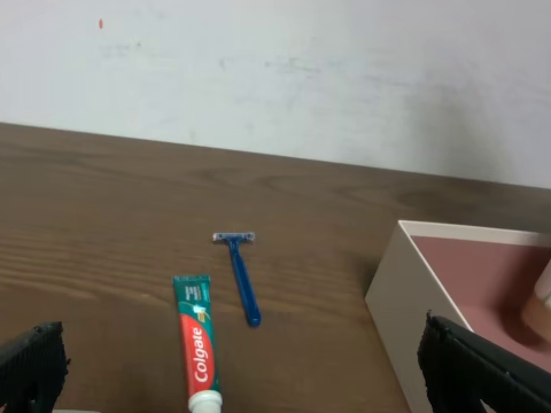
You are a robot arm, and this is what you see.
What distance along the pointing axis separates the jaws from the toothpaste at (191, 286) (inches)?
7.5
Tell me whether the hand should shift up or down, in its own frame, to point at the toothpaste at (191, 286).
down
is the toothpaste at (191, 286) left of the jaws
Yes.
